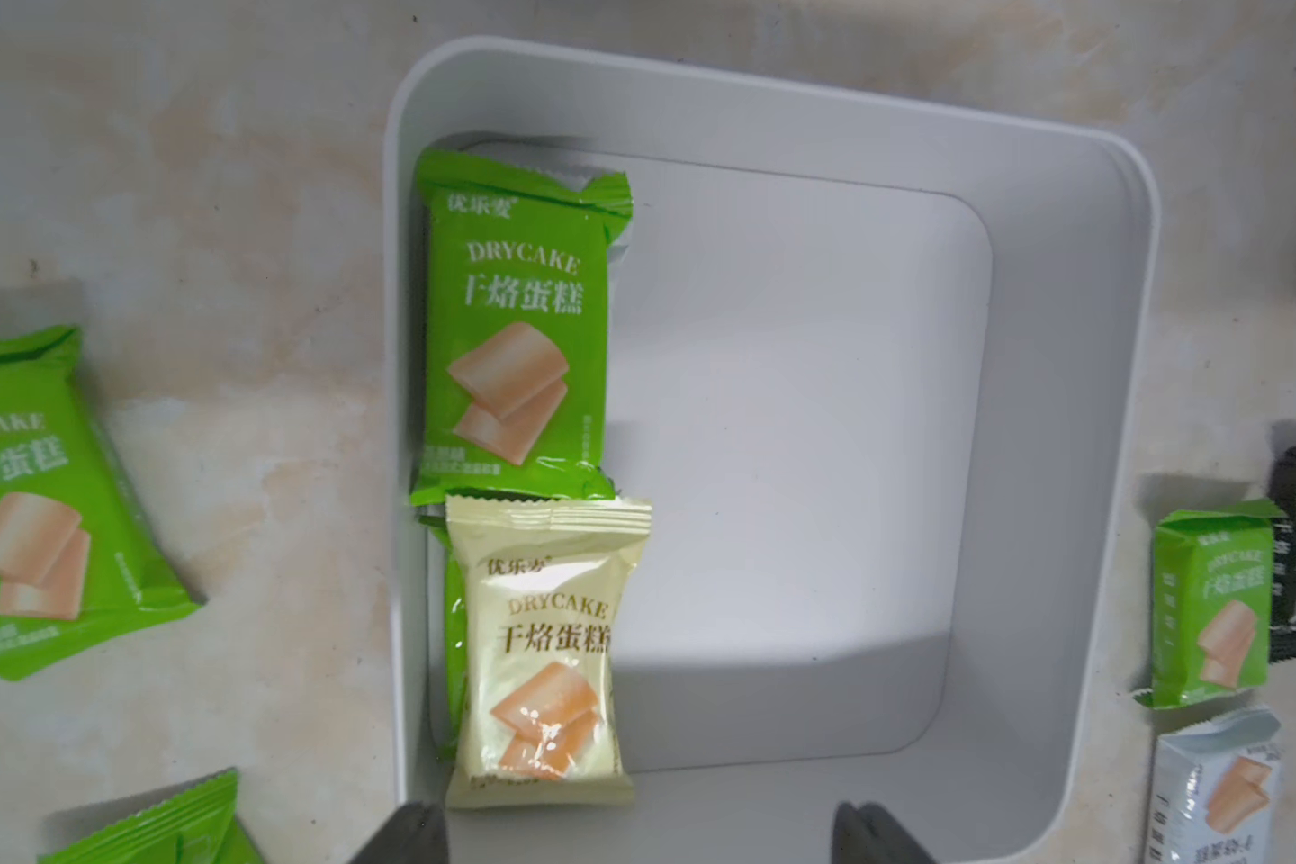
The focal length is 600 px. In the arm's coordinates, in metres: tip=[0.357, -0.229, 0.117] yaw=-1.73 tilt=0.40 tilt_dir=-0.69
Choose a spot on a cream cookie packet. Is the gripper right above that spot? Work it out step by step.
Cream cookie packet: pixel (545, 656)
Spot straight below the gripper: (562, 639)
Offset right in the picture ≈ -0.004 m
Offset up in the picture ≈ -0.005 m
Picture right, in the arm's axes = (cos(yaw), sin(yaw)) = (cos(-1.73), sin(-1.73)) = (-0.159, -0.987)
Picture up, in the arm's axes = (-sin(yaw), cos(yaw)) = (0.987, -0.159)
Move = offset right × picture right + offset up × picture up = -0.004 × (-0.159, -0.987) + (-0.005) × (0.987, -0.159) = (-0.004, 0.005) m
Goal = tip + move = (0.357, -0.229) + (-0.004, 0.005) = (0.353, -0.224) m
Distance to move = √((-0.004)² + 0.005²) = 0.006 m
Lined up (within 0.02 m)? 0.006 < 0.02, so yes
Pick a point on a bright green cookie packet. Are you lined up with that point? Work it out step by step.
Bright green cookie packet: pixel (514, 328)
Spot straight below the gripper: (562, 639)
Offset right in the picture ≈ -0.011 m
Offset up in the picture ≈ 0.075 m
Picture right, in the arm's axes = (cos(yaw), sin(yaw)) = (cos(-1.73), sin(-1.73)) = (-0.159, -0.987)
Picture up, in the arm's axes = (-sin(yaw), cos(yaw)) = (0.987, -0.159)
Move = offset right × picture right + offset up × picture up = -0.011 × (-0.159, -0.987) + 0.075 × (0.987, -0.159) = (0.076, -0.001) m
Goal = tip + move = (0.357, -0.229) + (0.076, -0.001) = (0.433, -0.230) m
Distance to move = √(0.076² + (-0.001)²) = 0.076 m
Lined up (within 0.02 m)? 0.076 ≥ 0.02, so no
